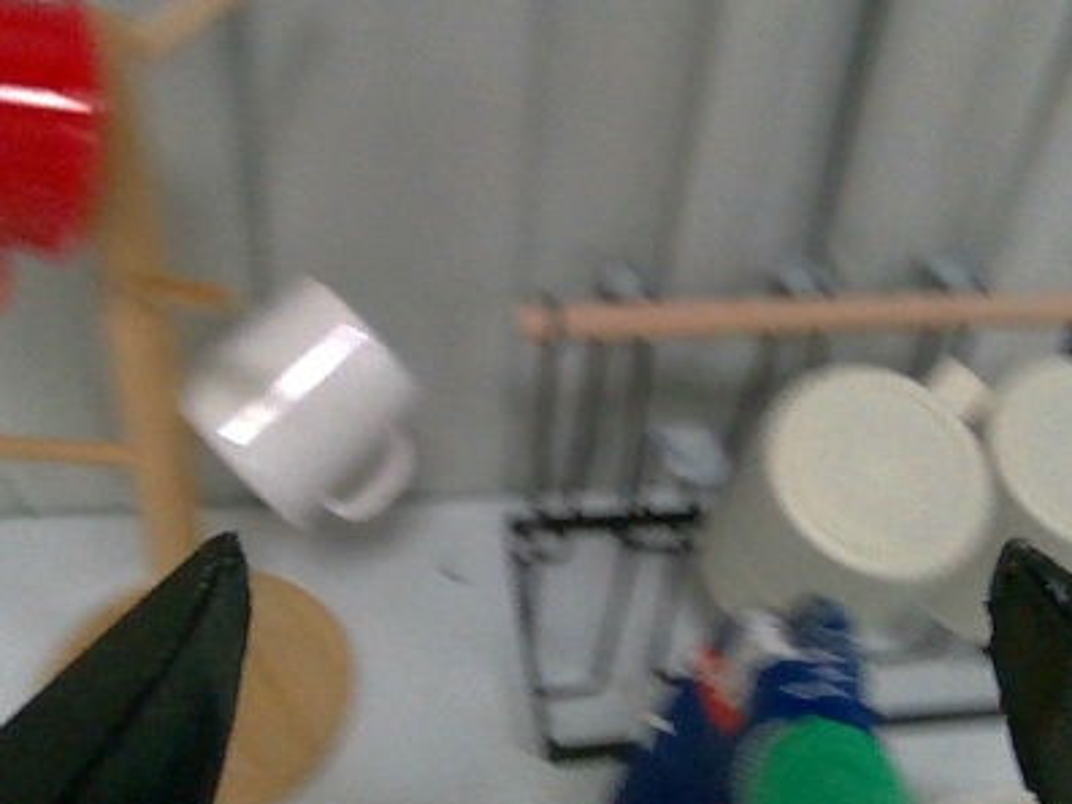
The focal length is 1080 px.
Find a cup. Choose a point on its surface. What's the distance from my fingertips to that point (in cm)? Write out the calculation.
Where the fingertips would meet: at (593, 548), depth ≈ 10.2 cm
Cup: at (301, 399), depth ≈ 37.1 cm
Ahead = object depth - fingertip depth = 37.1 - 10.2 = 26.9 cm
Right of the fingertips ≈ -7.6 cm
Down from the fingertips ≈ 0.6 cm
Straight-line distance = sqrt(ahead^2 + right^2 + down^2) = sqrt(26.9^2 + (-7.6)^2 + 0.6^2) = 28.0 cm
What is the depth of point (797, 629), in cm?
24.3
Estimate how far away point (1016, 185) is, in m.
0.451
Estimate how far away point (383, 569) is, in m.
0.514
